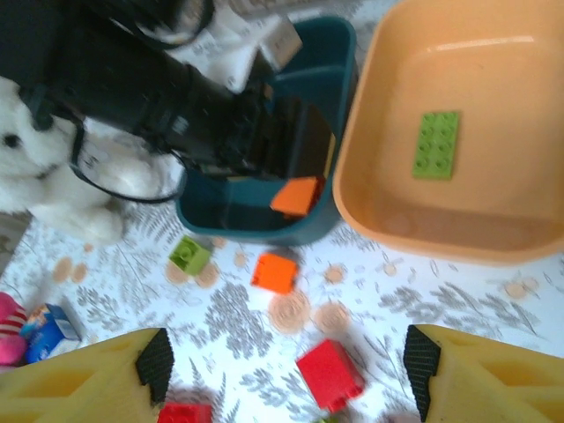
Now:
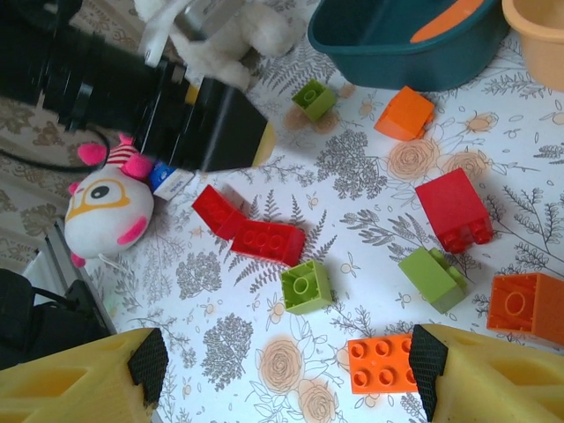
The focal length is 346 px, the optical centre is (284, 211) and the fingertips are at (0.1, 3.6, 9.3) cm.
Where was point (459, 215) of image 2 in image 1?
[336, 387]
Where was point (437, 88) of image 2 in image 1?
[297, 244]
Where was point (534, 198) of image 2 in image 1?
[386, 345]
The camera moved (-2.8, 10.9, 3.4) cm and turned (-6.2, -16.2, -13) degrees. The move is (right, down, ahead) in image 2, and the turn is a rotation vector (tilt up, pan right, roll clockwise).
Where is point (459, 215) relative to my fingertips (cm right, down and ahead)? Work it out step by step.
In image 1: (336, 387)
Lens distortion: small
Without the rotation = (336, 387) rotated by (6.2, 16.2, 13) degrees = (398, 371)
Shift in y = 371 − 215 = 156 px
Pixels from centre = 371 − 211 = 160 px
Depth = (focal length × move down − pixels from centre × move ahead) ÷ shift = (346 × 10.9 − 160 × 3.4) ÷ 156 = (3771.4 − 544) ÷ 156 = 3227.4 ÷ 156 = 20.7 cm
Right of the camera = (x − centre x) × depth ÷ focal length = (459 − 284) × 20.7 ÷ 346 = 10.5 cm
Down from the camera = (y − centre y) × depth ÷ focal length = (215 − 211) × 20.7 ÷ 346 = 0.2 cm
From the fingertips = (right, down, depth) − fingertips = (10.5, 0.2, 20.7) − (0.1, 3.6, 9.3) = (10.4, -3.4, 11.4) cm
Would the fingertips close on that exact spot? no
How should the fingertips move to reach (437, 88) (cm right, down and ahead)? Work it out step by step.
In image 1: (297, 244)
Lens distortion: small
Without the rotation = (297, 244) rotated by (6.2, 16.2, 13) degrees = (394, 221)
Shift in y = 221 − 88 = 133 px
Pixels from centre = 221 − 211 = 10 px
Depth = (focal length × move down − pixels from centre × move ahead) ÷ shift = (346 × 10.9 − 10 × 3.4) ÷ 133 = (3771.4 − 34) ÷ 133 = 3737.4 ÷ 133 = 28.1 cm
Right of the camera ≈ 12.6 cm
Down from the camera ≈ -10.1 cm
From the fingertips = (right, down, depth) − fingertips = (12.6, -10.1, 28.1) − (0.1, 3.6, 9.3) = (12.5, -13.7, 18.8) cm
Would the fingertips close on that exact spot? no
